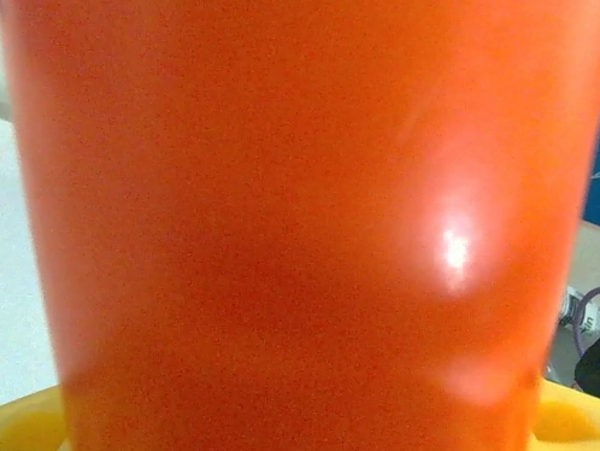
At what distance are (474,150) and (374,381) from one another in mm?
26

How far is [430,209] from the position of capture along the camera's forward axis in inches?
1.93

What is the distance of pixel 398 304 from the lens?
50 mm

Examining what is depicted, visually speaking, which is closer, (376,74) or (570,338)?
(376,74)

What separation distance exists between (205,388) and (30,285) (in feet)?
1.335

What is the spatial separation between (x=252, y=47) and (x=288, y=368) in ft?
0.107

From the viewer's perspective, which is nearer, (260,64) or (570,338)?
(260,64)

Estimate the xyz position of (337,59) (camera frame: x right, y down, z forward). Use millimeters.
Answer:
(4, -16, 45)

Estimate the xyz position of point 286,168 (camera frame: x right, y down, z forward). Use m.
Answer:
(-0.001, -0.006, 0.047)

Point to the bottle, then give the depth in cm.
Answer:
[313, 192], 4.7 cm

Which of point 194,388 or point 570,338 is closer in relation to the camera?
point 194,388

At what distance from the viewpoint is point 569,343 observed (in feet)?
2.037

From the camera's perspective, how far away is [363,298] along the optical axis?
0.163 feet

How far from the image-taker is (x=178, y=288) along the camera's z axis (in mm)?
49

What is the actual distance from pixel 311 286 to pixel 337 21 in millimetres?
26

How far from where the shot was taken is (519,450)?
0.060m

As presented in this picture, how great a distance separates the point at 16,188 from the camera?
1.581ft

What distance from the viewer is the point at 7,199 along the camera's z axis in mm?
465
